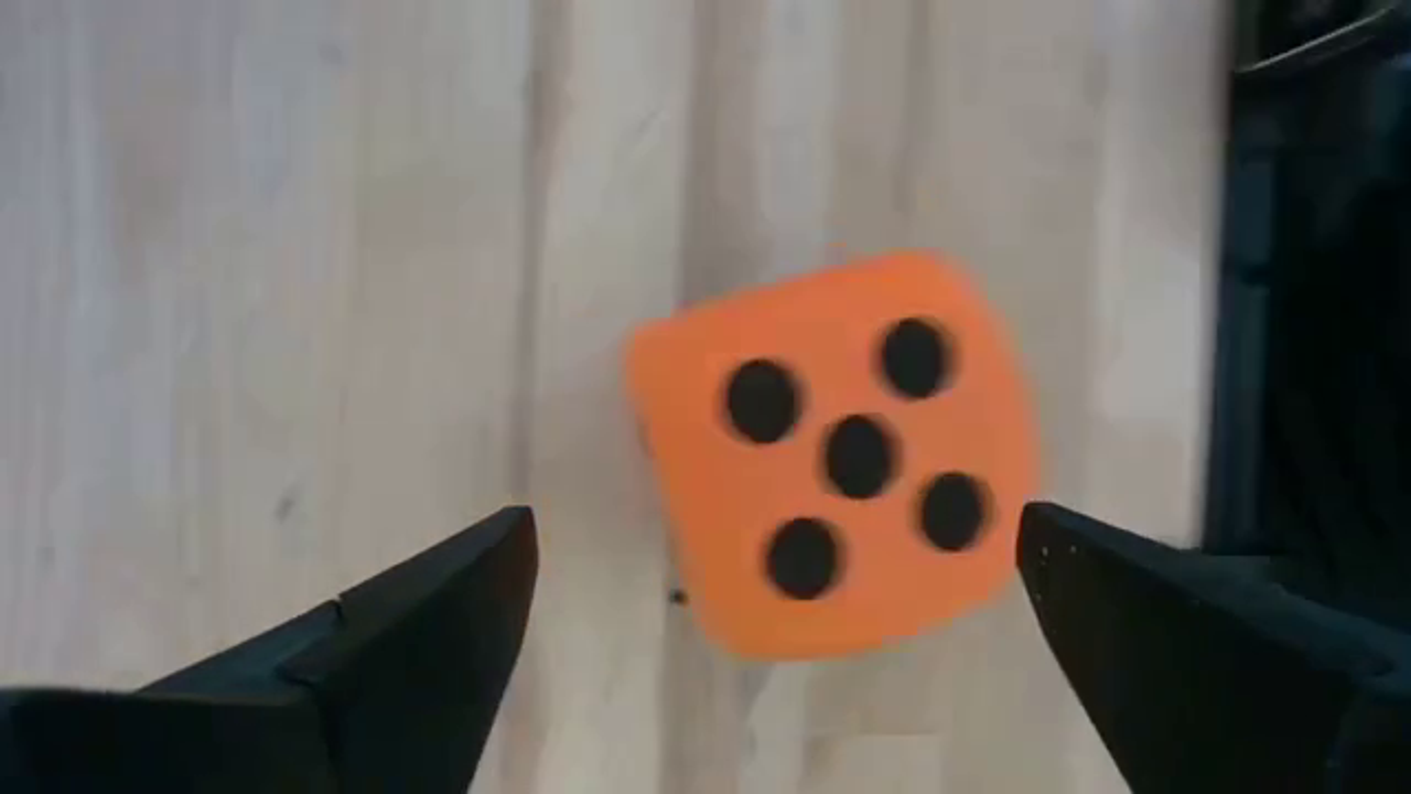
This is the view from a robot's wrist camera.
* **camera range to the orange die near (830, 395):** 14 cm.
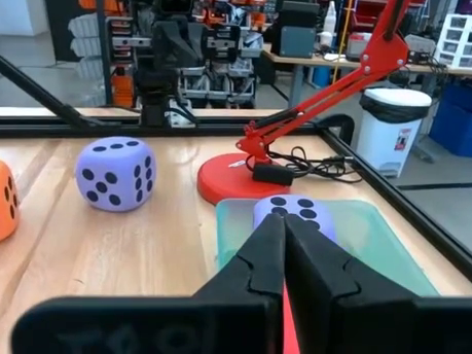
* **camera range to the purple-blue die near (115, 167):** 42 cm.
